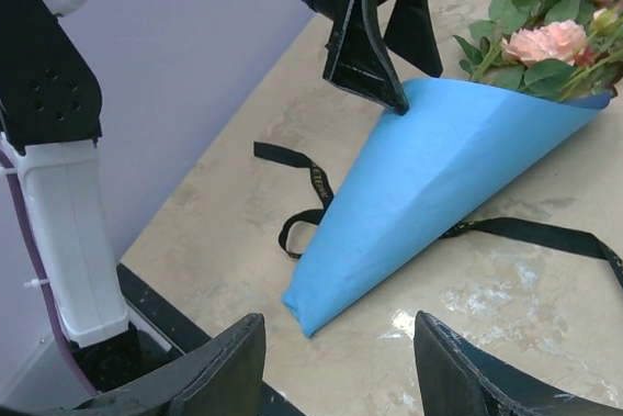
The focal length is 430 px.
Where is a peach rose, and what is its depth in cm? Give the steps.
Pixel: (558, 41)
Endpoints: (501, 44), (586, 42)
Apparent size = sqrt((586 - 501)**2 + (44 - 42)**2) = 85 px
Physical size ~ 9.1 cm
Depth = focal length * physical size / apparent size = 430 * 9.1 / 85 = 46.0 cm
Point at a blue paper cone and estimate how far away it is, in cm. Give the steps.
Pixel: (432, 164)
Endpoints: (380, 116), (460, 219)
Apparent size = sqrt((460 - 380)**2 + (219 - 116)**2) = 130 px
Physical size ~ 13.5 cm
Depth = focal length * physical size / apparent size = 430 * 13.5 / 130 = 44.7 cm
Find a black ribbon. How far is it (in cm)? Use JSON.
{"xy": [576, 242], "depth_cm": 42.5}
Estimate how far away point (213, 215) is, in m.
0.66
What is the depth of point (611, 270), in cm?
40.3
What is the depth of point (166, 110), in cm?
69.4
